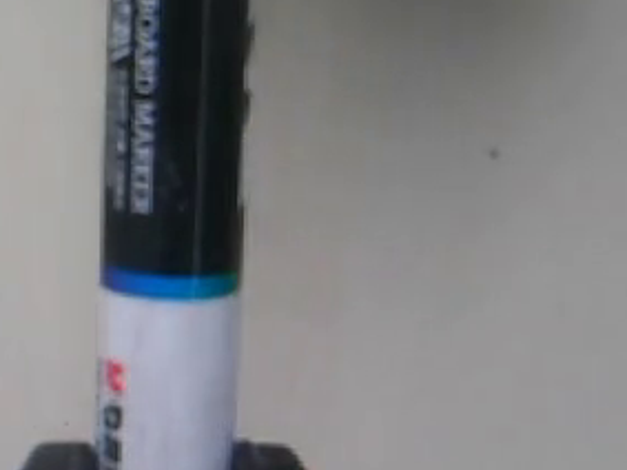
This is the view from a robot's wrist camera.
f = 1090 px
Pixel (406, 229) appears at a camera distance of 18 centimetres.
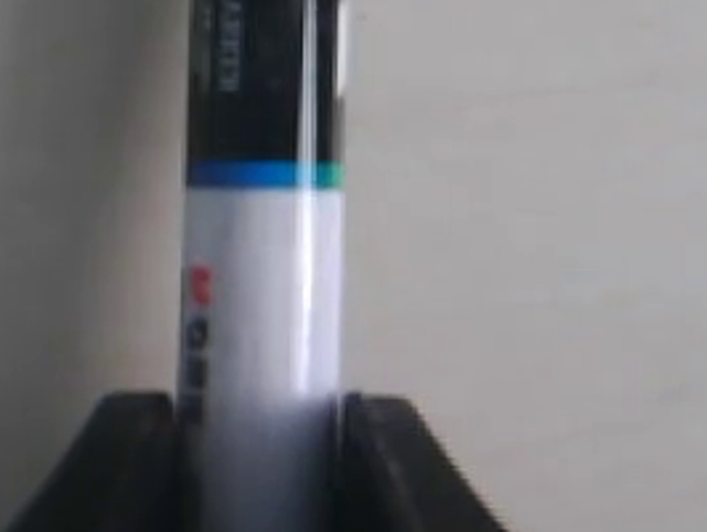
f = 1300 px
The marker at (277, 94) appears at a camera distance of 11 centimetres.
